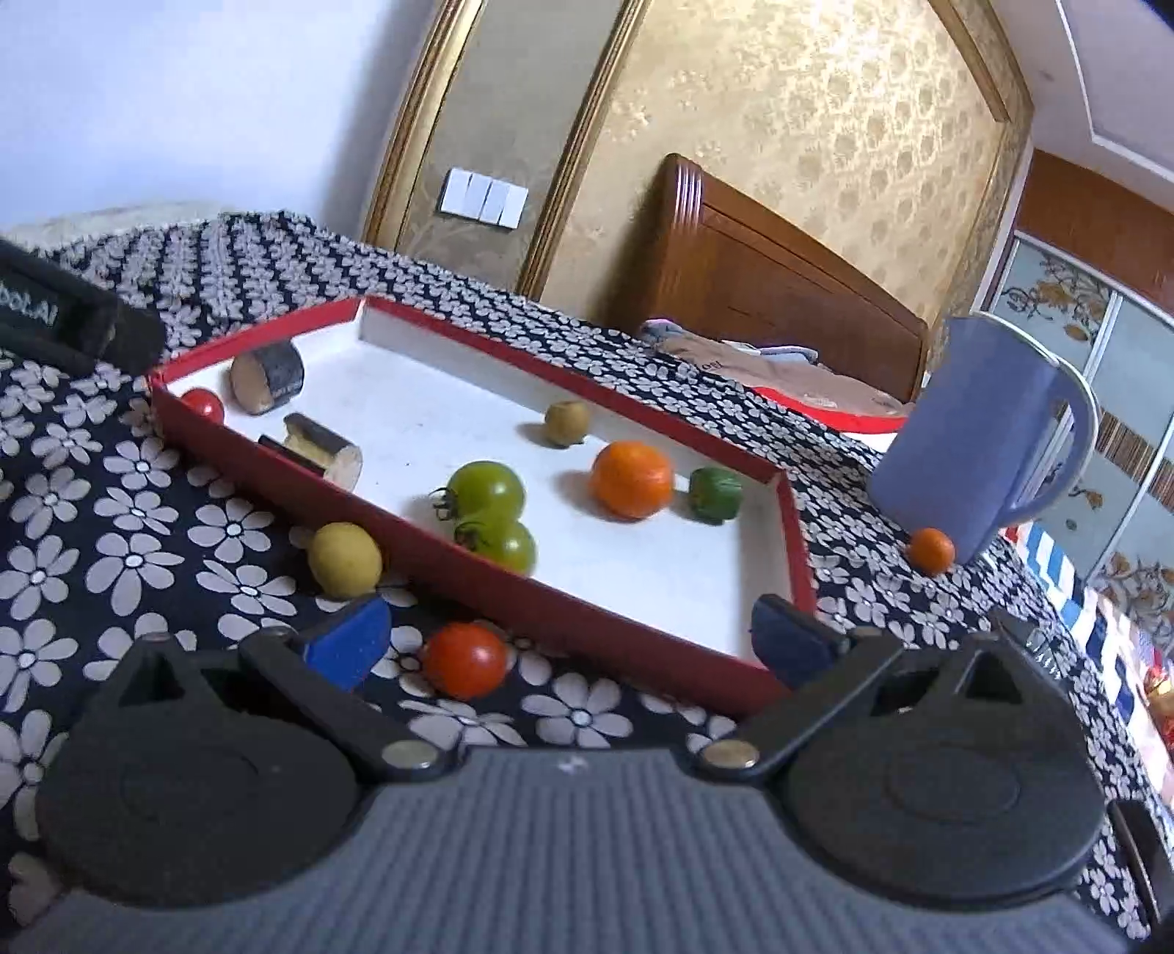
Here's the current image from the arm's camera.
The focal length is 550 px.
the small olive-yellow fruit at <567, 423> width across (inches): 1.1
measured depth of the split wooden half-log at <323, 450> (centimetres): 20.3
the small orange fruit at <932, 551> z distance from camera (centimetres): 38.0
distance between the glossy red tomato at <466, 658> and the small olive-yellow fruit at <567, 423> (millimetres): 188
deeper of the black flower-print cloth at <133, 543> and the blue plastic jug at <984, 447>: blue plastic jug
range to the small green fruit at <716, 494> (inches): 12.1
